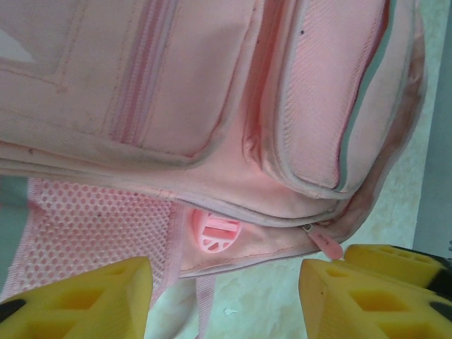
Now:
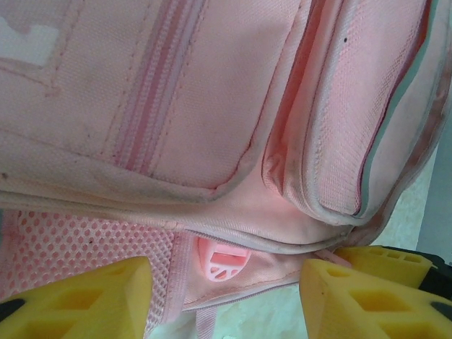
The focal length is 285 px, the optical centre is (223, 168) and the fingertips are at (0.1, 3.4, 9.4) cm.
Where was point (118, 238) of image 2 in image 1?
[121, 212]
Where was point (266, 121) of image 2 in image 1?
[232, 101]
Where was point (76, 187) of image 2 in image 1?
[83, 157]
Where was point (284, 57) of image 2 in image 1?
[244, 50]
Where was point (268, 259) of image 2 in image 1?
[259, 234]
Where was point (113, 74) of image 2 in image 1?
[106, 74]
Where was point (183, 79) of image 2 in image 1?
[162, 74]
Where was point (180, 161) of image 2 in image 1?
[163, 136]
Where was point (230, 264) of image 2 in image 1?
[222, 238]
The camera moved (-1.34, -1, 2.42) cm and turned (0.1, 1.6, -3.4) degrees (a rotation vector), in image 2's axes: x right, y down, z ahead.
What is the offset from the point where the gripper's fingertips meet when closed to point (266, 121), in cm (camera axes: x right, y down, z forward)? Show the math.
Match in image 1: (232, 101)
Lens distortion: small
With the camera's turn undone = (232, 101) rotated by (-0.1, -1.6, 3.4) degrees = (228, 102)
Shift in x = 228 - 266 = -38 px
Pixels from centre = 228 - 223 = 5 px
Depth = (focal length · move right - pixels from centre · move ahead) / shift = (285 · (-1.34) - 5 · 2.42) / (-38) = (-381.9 - 12.1) / (-38) = -394 / (-38) = 10.4 cm
Right of the camera = (x - centre x) · depth / focal length = (266 - 223) · 10.4 / 285 = 1.6 cm
Down from the camera = (y - centre y) · depth / focal length = (121 - 168) · 10.4 / 285 = -1.7 cm
Offset = (right, down, depth) - fingertips = (1.6, -1.7, 10.4) - (0.1, 3.4, 9.4) = (1.5, -5.1, 1.0) cm
Would the fingertips close on that exact spot? no
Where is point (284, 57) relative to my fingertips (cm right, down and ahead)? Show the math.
Match in image 1: (244, 50)
Lens distortion: small
With the camera's turn undone = (244, 50) rotated by (-0.1, -1.6, 3.4) degrees = (243, 52)
Shift in x = 243 - 284 = -41 px
Pixels from centre = 243 - 223 = 20 px
Depth = (focal length · move right - pixels from centre · move ahead) / shift = (285 · (-1.34) - 20 · 2.42) / (-41) = (-381.9 - 48.4) / (-41) = -430.3 / (-41) = 10.5 cm
Right of the camera = (x - centre x) · depth / focal length = (284 - 223) · 10.5 / 285 = 2.2 cm
Down from the camera = (y - centre y) · depth / focal length = (57 - 168) · 10.5 / 285 = -4.1 cm
Offset = (right, down, depth) - fingertips = (2.2, -4.1, 10.5) - (0.1, 3.4, 9.4) = (2.1, -7.5, 1.1) cm
Would the fingertips close on that exact spot? no
